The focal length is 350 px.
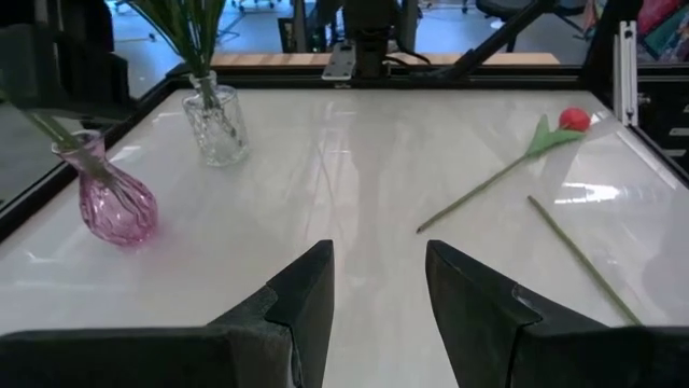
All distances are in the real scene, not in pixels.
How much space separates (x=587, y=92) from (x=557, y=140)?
19.3 cm

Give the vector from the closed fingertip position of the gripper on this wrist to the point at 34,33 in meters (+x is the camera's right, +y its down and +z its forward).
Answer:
(-0.137, -0.085, 0.031)

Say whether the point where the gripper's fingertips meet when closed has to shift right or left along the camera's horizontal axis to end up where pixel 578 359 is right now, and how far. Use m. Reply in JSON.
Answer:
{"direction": "right", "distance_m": 0.020}

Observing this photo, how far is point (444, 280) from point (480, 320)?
19 millimetres

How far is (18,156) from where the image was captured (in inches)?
80.75

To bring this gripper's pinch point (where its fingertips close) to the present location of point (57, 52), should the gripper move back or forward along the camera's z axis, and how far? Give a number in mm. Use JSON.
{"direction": "forward", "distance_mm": 37}

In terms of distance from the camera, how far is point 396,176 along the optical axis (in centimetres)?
41.5

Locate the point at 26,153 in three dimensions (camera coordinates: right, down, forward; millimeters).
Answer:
(-1942, -264, 2080)

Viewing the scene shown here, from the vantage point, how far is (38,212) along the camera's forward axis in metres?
0.39

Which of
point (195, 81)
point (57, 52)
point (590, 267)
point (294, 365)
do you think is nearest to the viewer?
point (294, 365)

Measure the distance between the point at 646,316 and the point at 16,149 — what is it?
9.669ft

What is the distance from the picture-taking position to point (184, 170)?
44.3 cm

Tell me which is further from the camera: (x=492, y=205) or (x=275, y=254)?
(x=492, y=205)

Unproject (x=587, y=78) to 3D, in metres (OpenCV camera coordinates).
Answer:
(0.385, -0.192, 0.556)

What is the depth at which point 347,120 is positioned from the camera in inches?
20.59

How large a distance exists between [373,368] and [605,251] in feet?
0.79

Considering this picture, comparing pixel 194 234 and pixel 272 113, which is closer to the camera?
pixel 194 234

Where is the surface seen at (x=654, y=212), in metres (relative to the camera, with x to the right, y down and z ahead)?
(0.313, 0.016, 0.352)

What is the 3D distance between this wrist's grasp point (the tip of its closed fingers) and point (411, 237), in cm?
23.7

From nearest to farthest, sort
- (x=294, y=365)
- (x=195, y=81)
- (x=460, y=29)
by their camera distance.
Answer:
1. (x=294, y=365)
2. (x=195, y=81)
3. (x=460, y=29)

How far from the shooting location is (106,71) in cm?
17.0

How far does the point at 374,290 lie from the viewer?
0.974 ft

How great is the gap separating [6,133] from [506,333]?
3198 millimetres

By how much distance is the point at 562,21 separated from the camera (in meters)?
3.48

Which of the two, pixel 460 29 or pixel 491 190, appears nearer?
pixel 491 190

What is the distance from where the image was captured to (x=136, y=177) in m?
0.44

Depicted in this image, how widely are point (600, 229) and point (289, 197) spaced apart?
12.60 inches
